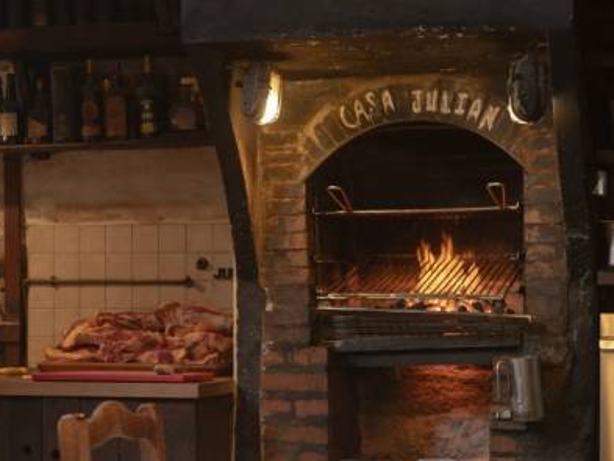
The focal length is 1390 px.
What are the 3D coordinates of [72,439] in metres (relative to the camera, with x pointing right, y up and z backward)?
(-0.55, -0.49, -3.22)

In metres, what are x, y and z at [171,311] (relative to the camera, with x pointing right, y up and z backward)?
(-0.61, -0.36, -6.22)

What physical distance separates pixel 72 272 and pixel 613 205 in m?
2.49

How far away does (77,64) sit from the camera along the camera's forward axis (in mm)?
6590

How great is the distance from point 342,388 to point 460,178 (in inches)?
39.9

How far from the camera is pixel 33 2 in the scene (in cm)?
654

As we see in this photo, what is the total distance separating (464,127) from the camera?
220 inches

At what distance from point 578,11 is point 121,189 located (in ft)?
7.94

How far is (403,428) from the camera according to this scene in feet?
19.7

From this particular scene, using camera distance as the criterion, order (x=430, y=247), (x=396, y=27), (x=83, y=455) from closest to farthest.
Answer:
(x=83, y=455), (x=396, y=27), (x=430, y=247)

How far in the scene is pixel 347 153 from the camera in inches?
237

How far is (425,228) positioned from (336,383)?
2.52ft

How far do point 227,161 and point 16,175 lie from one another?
1.50m

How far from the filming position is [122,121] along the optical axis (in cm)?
638

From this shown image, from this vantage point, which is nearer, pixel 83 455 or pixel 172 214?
pixel 83 455

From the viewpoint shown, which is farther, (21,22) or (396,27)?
(21,22)

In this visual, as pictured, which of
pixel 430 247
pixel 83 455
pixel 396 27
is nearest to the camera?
pixel 83 455

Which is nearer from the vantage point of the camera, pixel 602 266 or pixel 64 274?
pixel 602 266

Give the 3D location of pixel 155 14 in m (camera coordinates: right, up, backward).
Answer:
(-0.68, 0.96, -6.22)

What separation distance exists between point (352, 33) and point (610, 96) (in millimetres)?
1497

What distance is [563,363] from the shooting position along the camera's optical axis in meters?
5.46

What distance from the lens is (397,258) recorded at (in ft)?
19.7

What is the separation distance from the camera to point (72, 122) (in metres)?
6.44
